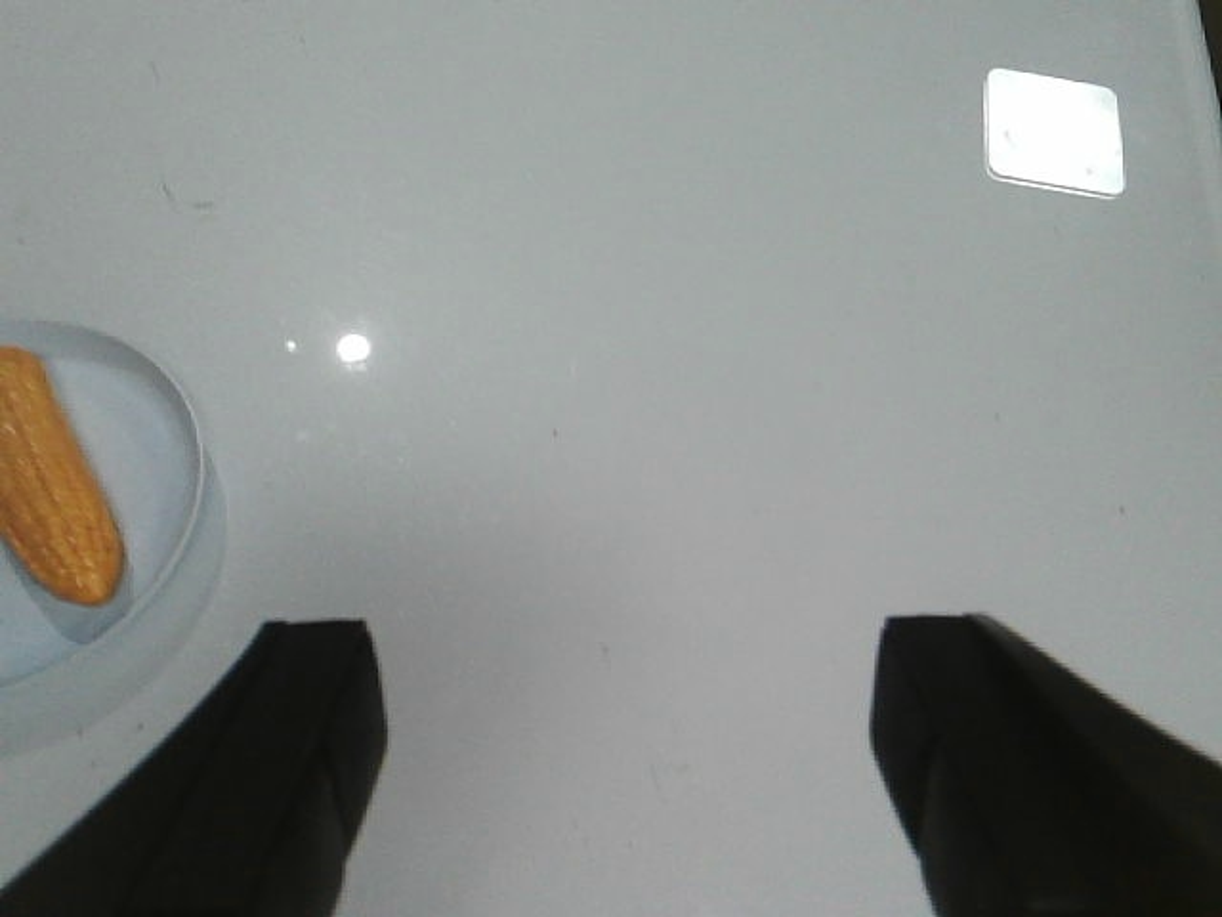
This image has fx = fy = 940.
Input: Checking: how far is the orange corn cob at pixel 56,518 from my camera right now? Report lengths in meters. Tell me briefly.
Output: It's roughly 0.401 metres from the lens.
